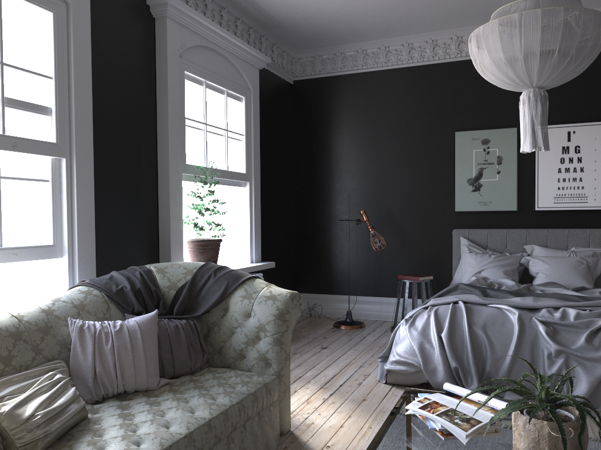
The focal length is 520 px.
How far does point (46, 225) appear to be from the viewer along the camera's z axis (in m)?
3.68

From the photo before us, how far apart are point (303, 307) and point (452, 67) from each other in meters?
3.96

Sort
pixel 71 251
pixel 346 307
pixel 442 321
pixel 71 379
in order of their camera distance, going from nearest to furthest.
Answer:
pixel 71 379 < pixel 71 251 < pixel 442 321 < pixel 346 307

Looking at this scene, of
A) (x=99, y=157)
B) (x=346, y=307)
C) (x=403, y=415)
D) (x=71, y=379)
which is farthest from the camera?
(x=346, y=307)

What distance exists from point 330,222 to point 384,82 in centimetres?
212

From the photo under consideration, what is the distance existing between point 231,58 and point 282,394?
154 inches

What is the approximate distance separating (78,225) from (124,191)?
72cm

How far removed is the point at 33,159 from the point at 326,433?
274 cm

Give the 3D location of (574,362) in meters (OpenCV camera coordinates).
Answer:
(2.05, 0.96, 3.91)

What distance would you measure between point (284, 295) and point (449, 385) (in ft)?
4.91

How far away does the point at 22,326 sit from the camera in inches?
111

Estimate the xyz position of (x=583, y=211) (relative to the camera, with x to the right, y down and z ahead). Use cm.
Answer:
(346, -29, 637)

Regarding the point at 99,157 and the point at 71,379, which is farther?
the point at 99,157

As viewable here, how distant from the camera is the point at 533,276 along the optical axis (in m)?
6.11

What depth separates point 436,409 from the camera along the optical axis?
6.99ft

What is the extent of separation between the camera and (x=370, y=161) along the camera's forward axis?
7.38 meters

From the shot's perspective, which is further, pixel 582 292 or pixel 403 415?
pixel 582 292

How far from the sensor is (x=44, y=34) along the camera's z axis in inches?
141

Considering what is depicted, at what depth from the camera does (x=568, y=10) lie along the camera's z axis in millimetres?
2837

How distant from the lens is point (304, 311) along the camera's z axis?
25.6 ft

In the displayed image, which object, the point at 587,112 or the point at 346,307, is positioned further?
the point at 346,307

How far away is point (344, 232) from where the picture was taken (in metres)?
7.56

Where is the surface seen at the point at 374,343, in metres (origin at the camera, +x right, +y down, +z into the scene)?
(0.85, 1.25, 6.04)
